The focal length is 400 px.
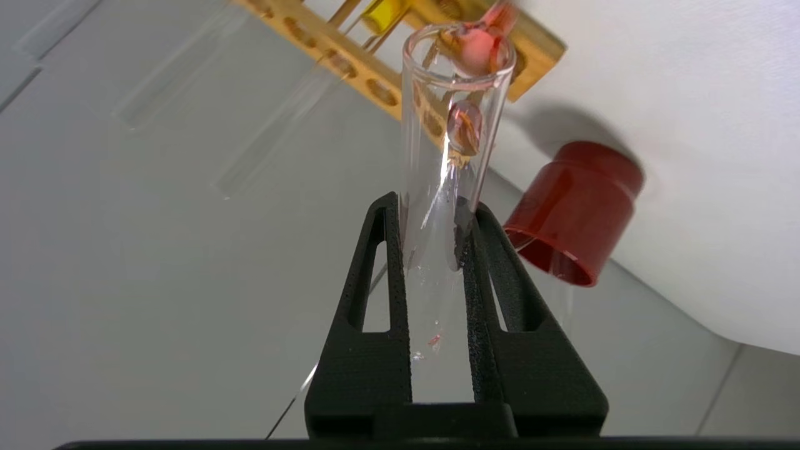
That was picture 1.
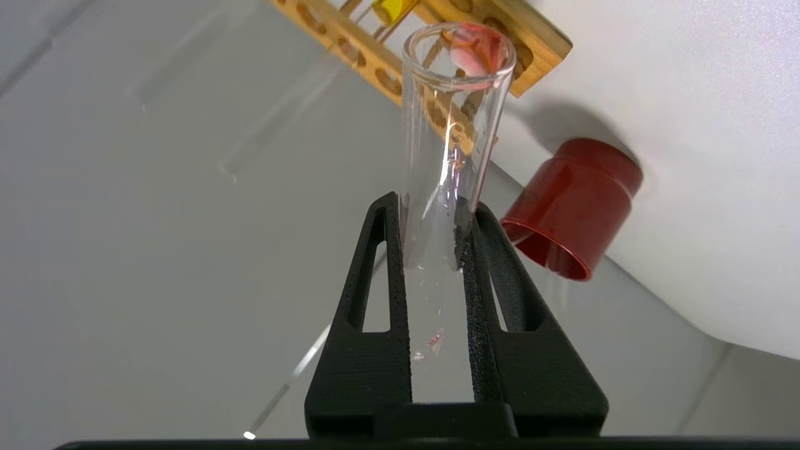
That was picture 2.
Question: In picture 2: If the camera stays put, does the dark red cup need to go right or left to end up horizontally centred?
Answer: left

